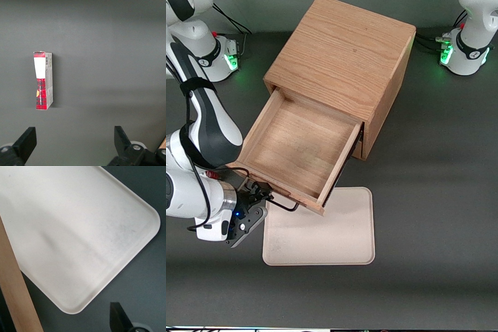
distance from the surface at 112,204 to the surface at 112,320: 25 centimeters.
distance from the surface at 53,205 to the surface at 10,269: 20 centimeters.
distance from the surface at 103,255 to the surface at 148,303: 12 centimeters.
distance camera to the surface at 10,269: 21 centimeters.
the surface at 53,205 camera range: 36 centimeters.
